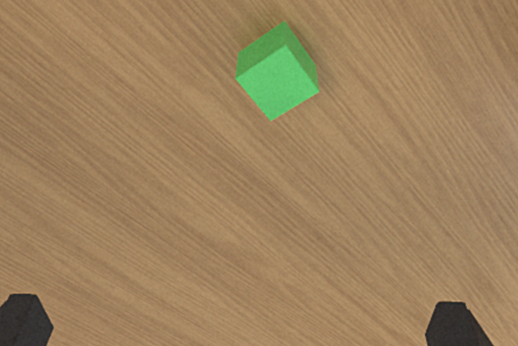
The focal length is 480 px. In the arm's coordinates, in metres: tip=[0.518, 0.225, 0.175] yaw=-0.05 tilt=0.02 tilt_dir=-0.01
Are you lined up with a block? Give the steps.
Block: pixel (277, 71)
Spot straight below the gripper: (253, 71)
Offset right in the picture ≈ 0.011 m
Offset up in the picture ≈ 0.000 m
Picture right, in the arm's axes = (cos(yaw), sin(yaw)) = (cos(-0.05), sin(-0.05)) = (0.999, -0.050)
Picture up, in the arm's axes = (-sin(yaw), cos(yaw)) = (0.050, 0.999)
Move = offset right × picture right + offset up × picture up = 0.011 × (0.999, -0.050) + 0.000 × (0.050, 0.999) = (0.011, -0.001) m
Goal = tip + move = (0.518, 0.225) + (0.011, -0.001) = (0.529, 0.224) m
Length of the move = √(0.011² + (-0.001)²) = 0.011 m
Lined up (within 0.02 m)? 0.011 < 0.02, so yes
